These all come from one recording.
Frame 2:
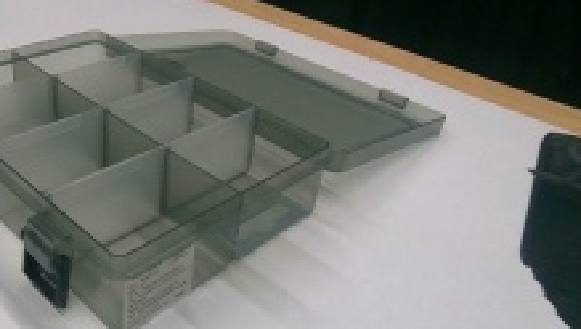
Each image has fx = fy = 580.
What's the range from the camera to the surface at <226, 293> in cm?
24.9 cm
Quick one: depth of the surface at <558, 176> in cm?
8.0 cm
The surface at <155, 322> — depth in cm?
22.7 cm
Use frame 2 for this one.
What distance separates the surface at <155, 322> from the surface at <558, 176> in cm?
18.2 cm
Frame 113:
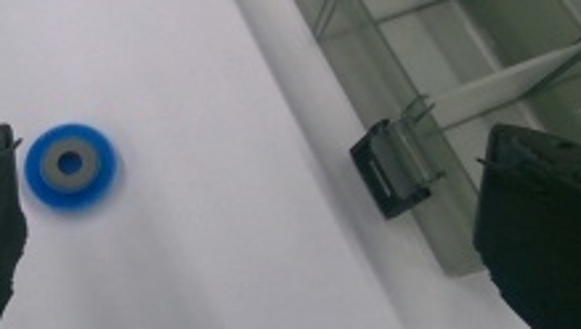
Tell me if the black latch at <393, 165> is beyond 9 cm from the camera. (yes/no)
yes
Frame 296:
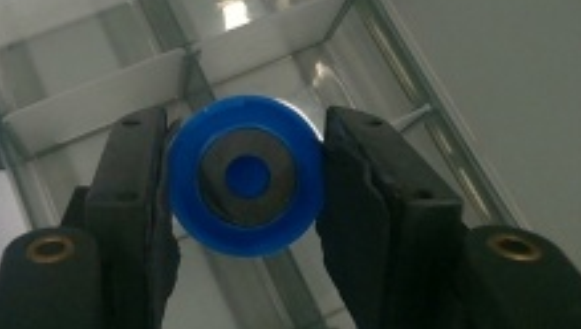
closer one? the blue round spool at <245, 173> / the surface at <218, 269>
the blue round spool at <245, 173>
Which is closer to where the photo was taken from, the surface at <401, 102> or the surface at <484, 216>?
the surface at <484, 216>
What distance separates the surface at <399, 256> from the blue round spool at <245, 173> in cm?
2.7 cm
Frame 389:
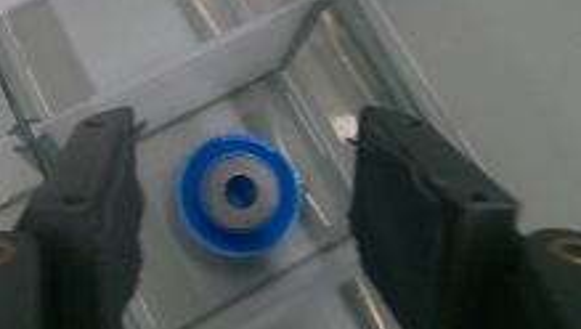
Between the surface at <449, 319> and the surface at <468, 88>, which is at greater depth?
the surface at <468, 88>
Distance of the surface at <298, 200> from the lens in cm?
14.1 cm
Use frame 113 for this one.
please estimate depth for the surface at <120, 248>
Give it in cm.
17.9 cm
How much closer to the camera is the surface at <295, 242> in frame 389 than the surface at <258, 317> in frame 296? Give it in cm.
5.7 cm
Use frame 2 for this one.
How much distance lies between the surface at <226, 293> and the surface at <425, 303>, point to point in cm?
8.6 cm
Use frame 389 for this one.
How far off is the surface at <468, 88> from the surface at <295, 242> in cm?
6.1 cm
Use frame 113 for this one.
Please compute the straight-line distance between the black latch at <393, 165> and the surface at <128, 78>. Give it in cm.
9.5 cm
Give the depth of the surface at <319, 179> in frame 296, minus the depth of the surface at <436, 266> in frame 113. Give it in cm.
-11.0 cm
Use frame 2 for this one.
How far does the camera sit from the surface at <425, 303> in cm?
26.6 cm
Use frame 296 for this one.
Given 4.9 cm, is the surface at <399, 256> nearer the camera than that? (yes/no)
no
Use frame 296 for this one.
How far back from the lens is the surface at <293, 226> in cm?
9.2 cm
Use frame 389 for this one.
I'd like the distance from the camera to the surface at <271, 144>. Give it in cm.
15.1 cm
